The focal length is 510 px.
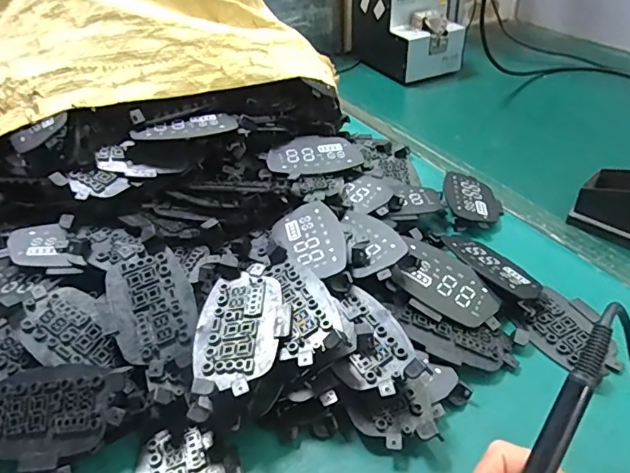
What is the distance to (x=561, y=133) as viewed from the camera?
2.482 ft

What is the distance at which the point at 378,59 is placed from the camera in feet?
3.064

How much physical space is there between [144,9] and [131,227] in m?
0.249

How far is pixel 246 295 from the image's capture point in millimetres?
389

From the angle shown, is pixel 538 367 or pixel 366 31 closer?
pixel 538 367

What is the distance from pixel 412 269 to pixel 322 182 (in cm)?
14.7

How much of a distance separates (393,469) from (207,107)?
1.314 feet

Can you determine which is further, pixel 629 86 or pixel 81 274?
pixel 629 86

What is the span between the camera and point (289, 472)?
13.55 inches

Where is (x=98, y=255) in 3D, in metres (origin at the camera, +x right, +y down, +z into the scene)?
(-0.182, 0.016, 0.429)

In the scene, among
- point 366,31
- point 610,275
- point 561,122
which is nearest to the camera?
point 610,275

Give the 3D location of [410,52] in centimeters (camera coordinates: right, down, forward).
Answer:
(16.2, -31.0, 85.1)

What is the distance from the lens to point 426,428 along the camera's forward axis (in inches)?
13.35

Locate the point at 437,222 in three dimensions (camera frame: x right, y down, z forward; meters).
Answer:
(0.138, -0.016, 0.566)

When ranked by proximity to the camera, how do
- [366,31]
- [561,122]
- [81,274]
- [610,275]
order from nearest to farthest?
[81,274] < [610,275] < [561,122] < [366,31]

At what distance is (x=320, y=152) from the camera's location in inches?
21.94

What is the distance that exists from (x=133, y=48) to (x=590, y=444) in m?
0.529

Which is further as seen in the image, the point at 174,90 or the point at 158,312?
the point at 174,90

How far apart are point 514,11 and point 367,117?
2.085 feet

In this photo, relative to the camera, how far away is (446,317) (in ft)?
1.362

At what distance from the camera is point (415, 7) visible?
2.868 feet

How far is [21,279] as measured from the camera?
17.33 inches

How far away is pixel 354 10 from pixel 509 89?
1.072 feet
